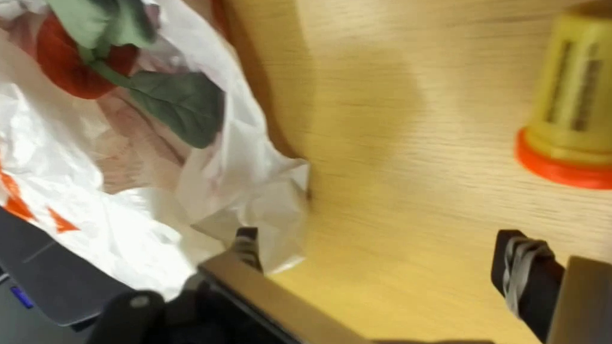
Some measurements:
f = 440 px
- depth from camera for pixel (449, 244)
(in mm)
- 303 mm
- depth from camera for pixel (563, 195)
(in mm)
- 227 mm
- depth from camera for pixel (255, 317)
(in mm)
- 91 mm
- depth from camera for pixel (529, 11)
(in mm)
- 188 mm
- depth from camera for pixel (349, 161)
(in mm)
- 318 mm
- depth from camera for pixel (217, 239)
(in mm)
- 295 mm
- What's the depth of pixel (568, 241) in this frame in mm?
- 241 mm
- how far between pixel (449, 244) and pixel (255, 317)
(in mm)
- 238 mm
